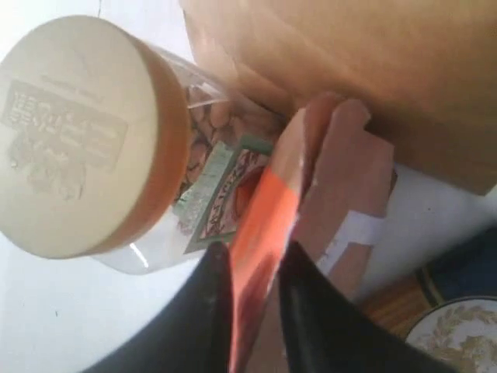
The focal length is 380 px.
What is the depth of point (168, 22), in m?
0.323
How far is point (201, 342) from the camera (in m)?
0.068
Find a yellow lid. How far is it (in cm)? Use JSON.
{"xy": [102, 196], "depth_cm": 12.4}
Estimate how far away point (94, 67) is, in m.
0.131
